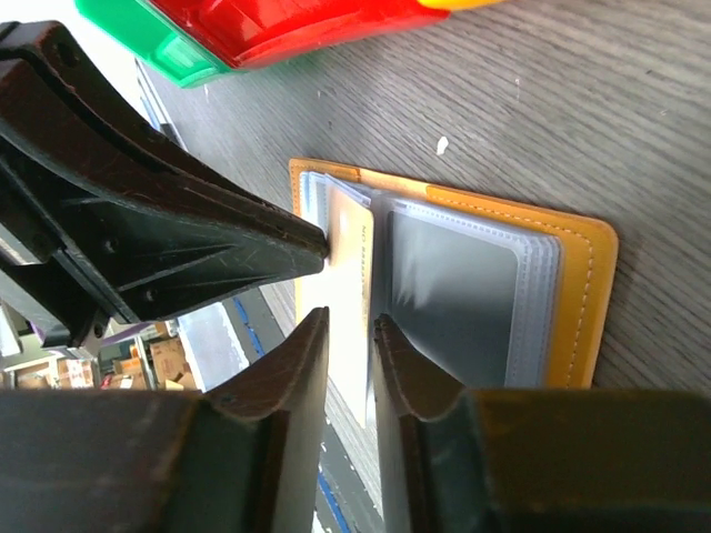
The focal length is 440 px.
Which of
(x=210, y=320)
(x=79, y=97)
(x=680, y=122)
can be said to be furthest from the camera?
(x=210, y=320)

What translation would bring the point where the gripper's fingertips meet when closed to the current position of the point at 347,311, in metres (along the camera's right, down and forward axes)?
(-0.001, 0.000, 0.022)

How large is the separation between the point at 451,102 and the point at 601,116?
4.4 centimetres

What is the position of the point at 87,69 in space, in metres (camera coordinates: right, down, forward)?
(-0.087, -0.063, 0.138)

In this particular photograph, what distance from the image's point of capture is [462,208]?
0.400 ft

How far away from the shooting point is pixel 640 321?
88mm

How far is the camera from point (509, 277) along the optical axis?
10.5 cm

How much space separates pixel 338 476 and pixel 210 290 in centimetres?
15.7

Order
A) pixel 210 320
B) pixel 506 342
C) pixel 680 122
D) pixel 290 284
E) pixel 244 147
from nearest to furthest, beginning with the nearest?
pixel 680 122
pixel 506 342
pixel 290 284
pixel 244 147
pixel 210 320

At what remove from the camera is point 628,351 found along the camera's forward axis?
9.1 centimetres

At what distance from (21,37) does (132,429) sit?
0.472 feet

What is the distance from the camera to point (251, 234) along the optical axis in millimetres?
163

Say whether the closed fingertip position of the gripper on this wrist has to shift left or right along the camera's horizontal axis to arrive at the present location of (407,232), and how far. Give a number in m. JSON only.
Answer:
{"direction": "right", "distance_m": 0.019}

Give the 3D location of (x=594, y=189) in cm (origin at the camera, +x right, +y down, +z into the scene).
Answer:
(5.0, -1.6, 9.0)

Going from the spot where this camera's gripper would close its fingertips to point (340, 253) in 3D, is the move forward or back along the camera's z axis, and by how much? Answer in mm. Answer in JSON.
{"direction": "forward", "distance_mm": 22}

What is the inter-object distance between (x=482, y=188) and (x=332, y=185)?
71 millimetres

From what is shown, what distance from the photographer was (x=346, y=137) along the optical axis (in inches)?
6.79

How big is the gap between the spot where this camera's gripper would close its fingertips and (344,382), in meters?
0.046

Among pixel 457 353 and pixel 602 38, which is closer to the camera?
pixel 602 38

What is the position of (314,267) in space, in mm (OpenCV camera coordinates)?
(-18, 0, 182)

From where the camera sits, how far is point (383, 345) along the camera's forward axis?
4.29 inches

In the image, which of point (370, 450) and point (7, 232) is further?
point (370, 450)

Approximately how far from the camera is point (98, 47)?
61.9cm

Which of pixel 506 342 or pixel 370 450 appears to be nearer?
pixel 506 342

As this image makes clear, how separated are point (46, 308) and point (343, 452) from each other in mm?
172

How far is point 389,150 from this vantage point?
15.0 centimetres

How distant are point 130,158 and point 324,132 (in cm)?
7.8
